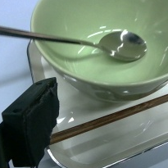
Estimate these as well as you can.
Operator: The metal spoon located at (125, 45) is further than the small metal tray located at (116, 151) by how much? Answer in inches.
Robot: 1.0
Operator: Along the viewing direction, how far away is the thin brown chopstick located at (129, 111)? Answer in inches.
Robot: 5.5
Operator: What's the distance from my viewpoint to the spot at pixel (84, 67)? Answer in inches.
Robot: 6.6
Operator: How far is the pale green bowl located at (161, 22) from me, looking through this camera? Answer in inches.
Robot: 6.2
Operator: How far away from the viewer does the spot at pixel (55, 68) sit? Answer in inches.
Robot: 4.0
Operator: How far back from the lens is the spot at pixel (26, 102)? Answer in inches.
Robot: 2.9
